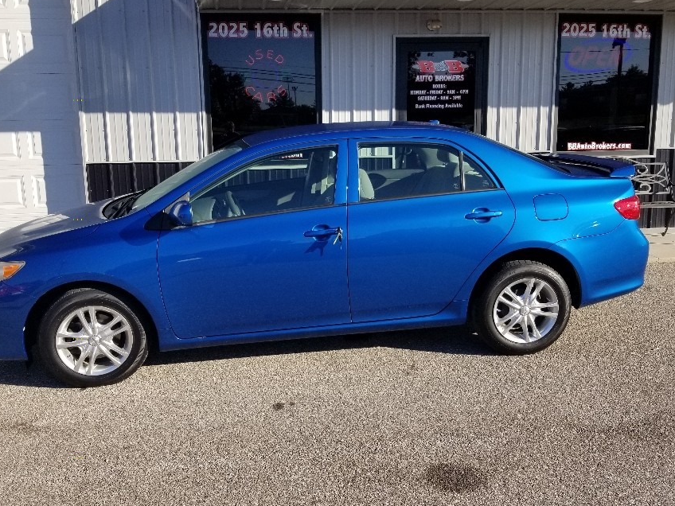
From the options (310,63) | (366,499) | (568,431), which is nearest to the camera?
(366,499)

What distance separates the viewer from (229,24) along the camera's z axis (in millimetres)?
7828

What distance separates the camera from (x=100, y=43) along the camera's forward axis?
24.8ft

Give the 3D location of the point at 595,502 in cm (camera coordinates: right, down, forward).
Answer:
(114, 111, 306)

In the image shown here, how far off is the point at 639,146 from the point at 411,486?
282 inches

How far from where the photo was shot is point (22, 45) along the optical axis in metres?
7.54

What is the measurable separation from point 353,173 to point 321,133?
1.22 feet

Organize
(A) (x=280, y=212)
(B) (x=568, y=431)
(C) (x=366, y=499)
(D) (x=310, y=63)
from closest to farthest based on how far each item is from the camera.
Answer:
1. (C) (x=366, y=499)
2. (B) (x=568, y=431)
3. (A) (x=280, y=212)
4. (D) (x=310, y=63)

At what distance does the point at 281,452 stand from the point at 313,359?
1.29m

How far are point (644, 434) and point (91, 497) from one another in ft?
9.23

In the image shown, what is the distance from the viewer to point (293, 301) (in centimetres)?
436

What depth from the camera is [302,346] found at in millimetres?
4999

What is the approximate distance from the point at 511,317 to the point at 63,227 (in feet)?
10.1

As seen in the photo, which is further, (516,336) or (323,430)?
(516,336)

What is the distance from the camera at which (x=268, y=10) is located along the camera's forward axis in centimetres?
783

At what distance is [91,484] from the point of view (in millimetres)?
3235

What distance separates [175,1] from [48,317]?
4.72 meters

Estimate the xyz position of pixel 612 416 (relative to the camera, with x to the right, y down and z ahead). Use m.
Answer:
(1.54, 0.92, 3.87)

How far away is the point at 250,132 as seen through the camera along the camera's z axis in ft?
26.5

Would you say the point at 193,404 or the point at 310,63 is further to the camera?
the point at 310,63

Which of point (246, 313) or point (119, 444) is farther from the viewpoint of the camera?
point (246, 313)

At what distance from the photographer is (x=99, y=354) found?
427 cm

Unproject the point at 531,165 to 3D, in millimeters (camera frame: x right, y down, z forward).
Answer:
(1345, -606, 4757)
